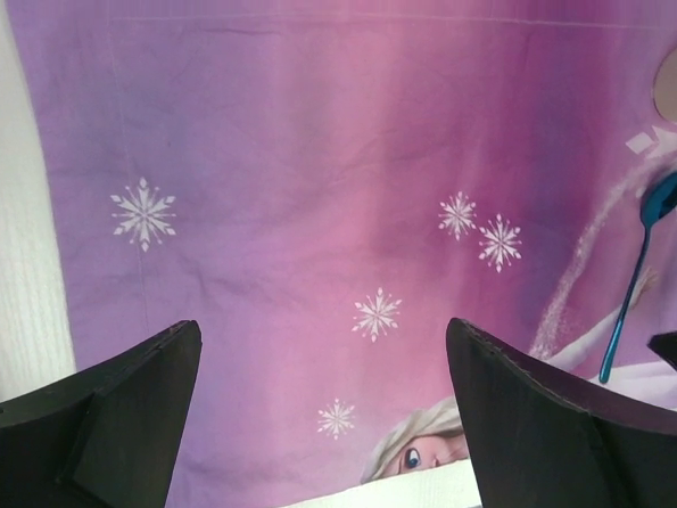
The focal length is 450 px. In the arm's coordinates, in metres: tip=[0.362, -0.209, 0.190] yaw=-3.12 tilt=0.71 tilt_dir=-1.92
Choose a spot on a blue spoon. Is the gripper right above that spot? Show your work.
Blue spoon: pixel (655, 204)
Spot straight below the gripper: (253, 252)
Error right in the image ≈ 0.358 m
Error up in the image ≈ 0.023 m
Image right, in the arm's axes = (cos(yaw), sin(yaw)) = (cos(-3.12), sin(-3.12)) = (-1.000, -0.022)
Image up, in the arm's axes = (-sin(yaw), cos(yaw)) = (0.022, -1.000)
Move = error right × image right + error up × image up = 0.358 × (-1.000, -0.022) + 0.023 × (0.022, -1.000) = (-0.357, -0.031) m
New position = tip + move = (0.362, -0.209) + (-0.357, -0.031) = (0.005, -0.240) m
Length of the move = √((-0.357)² + (-0.031)²) = 0.358 m
Lined up (within 0.02 m)? 0.358 ≥ 0.02, so no
